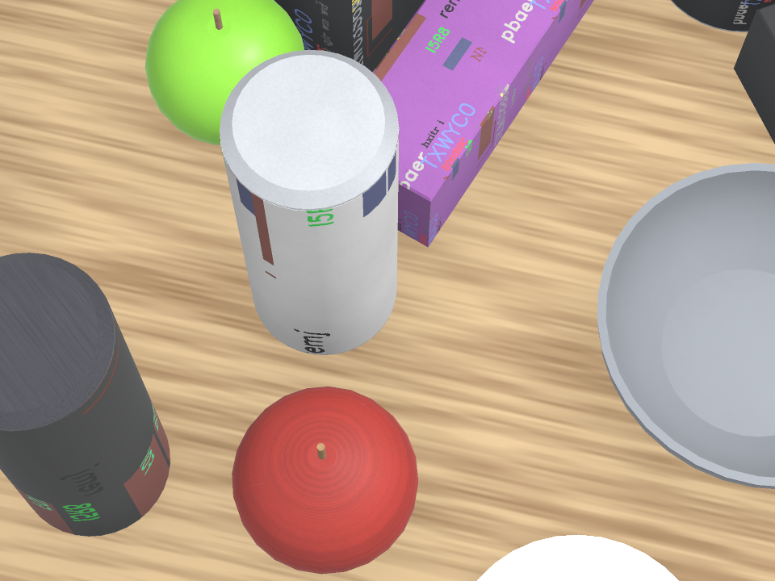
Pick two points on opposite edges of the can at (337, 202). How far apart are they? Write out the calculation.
True span: about 5.1 cm
Edge pixels: (232, 202), (397, 202)
Span in pixels = 397 - 232 = 165 px
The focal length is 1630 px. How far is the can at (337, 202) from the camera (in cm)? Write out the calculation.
Depth = focal length * true span / span in pixels = 1630 * 5.1 / 165 = 50.4 cm
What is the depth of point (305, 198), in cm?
47.0
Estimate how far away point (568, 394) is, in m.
0.587
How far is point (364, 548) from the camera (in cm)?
52.5
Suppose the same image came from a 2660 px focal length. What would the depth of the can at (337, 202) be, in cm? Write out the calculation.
Depth = focal length * true span / span in pixels = 2660 * 5.1 / 165 = 82.2 cm
